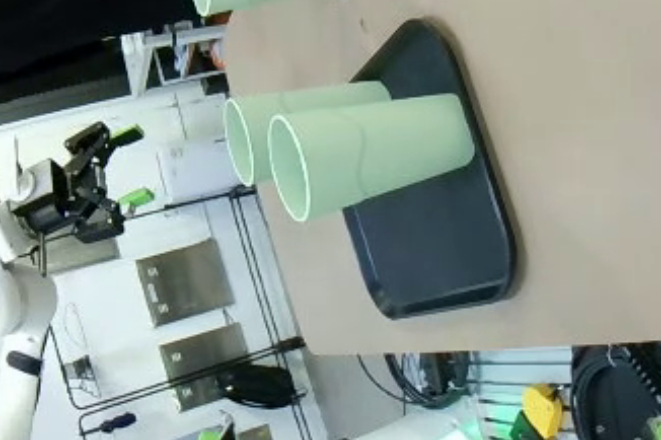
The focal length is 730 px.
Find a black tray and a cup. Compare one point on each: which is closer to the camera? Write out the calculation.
Black tray: pixel (434, 240), depth ≈ 73.1 cm
Cup: pixel (335, 159), depth ≈ 54.6 cm
Compare the depths: 54.6 < 73.1
Answer: cup
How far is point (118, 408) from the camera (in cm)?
398.4
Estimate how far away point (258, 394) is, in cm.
420.1
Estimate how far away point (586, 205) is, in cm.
51.4
